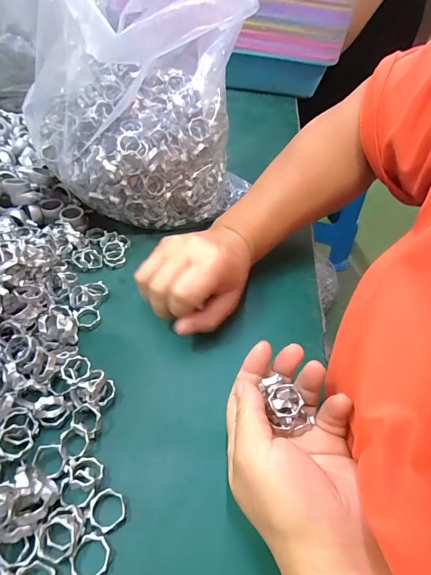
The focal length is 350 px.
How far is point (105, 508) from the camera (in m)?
0.207
